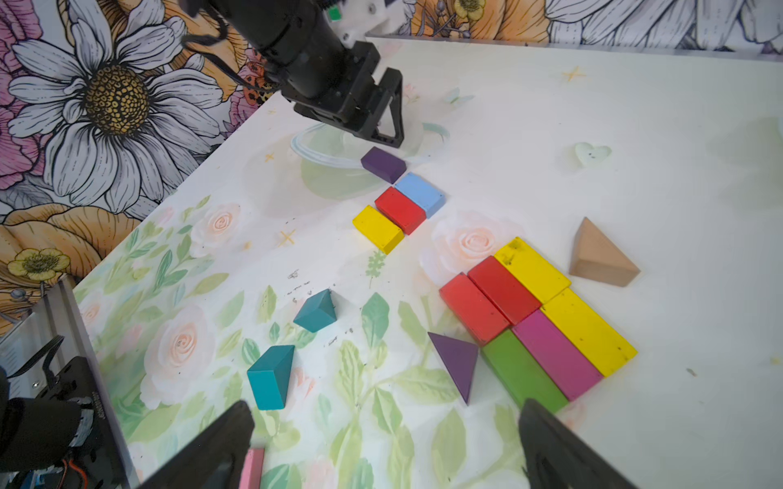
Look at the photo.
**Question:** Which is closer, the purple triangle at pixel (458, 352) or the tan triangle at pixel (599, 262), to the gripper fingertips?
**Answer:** the purple triangle

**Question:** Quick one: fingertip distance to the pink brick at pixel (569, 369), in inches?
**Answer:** 7.0 in

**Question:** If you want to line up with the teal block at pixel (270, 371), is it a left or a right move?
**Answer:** left

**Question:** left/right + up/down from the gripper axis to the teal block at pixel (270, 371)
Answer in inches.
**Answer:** 4.3 in left and 4.6 in down

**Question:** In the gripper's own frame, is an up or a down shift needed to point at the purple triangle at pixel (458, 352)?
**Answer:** down

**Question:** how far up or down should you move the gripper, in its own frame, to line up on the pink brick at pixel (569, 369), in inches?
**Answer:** 2.9 in down

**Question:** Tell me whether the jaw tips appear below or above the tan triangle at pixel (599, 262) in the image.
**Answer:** below

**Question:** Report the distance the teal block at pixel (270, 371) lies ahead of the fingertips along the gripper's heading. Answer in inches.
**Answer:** 4.8 in

